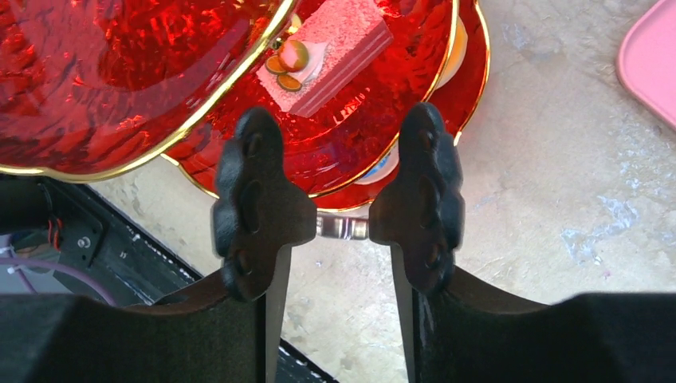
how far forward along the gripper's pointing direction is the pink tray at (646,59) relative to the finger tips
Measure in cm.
Roughly 15.0cm.
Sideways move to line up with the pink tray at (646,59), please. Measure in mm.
220mm right, roughly.
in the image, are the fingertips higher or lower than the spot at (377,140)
In the image, the fingertips appear lower than the spot at (377,140).
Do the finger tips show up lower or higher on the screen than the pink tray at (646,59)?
In the frame, the finger tips appear lower than the pink tray at (646,59).
